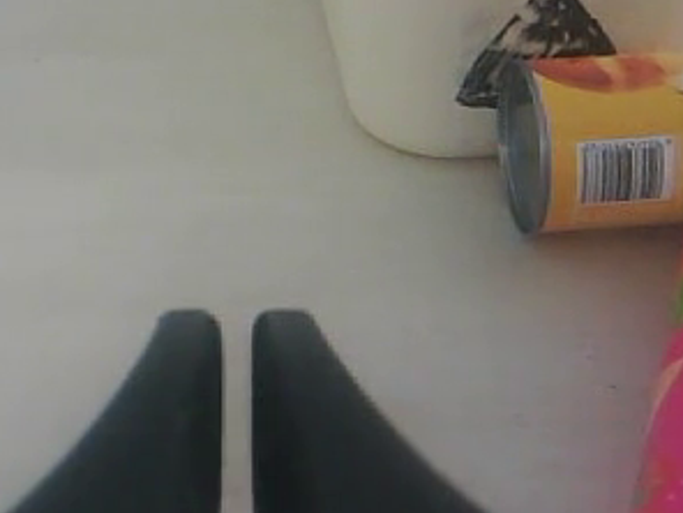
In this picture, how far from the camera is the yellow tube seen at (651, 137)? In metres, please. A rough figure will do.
About 0.41 metres.

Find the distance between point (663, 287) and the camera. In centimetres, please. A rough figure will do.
About 44 centimetres.

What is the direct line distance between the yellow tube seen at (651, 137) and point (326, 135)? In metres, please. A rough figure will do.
About 0.16 metres.

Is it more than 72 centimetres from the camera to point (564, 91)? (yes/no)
No.

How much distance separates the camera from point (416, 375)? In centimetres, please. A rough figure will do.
About 40 centimetres.

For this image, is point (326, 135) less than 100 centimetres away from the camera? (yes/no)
Yes.

